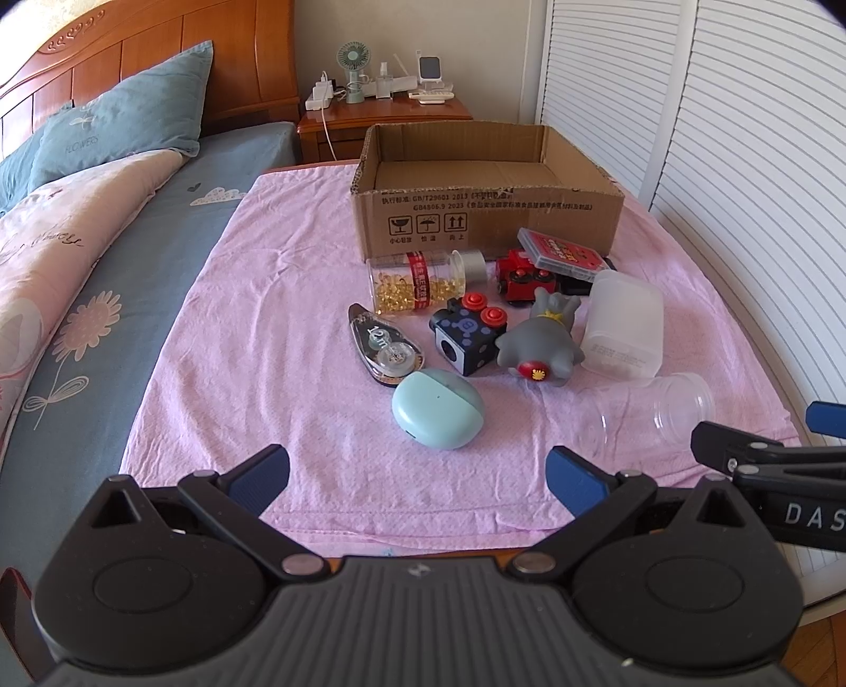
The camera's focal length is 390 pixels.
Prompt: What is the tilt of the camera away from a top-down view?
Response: 42°.

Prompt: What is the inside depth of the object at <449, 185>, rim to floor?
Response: 0.066 meters.

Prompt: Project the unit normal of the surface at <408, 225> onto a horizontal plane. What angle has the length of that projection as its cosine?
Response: 0°.

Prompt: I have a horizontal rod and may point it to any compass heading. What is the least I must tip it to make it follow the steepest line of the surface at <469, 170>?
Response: 1°.

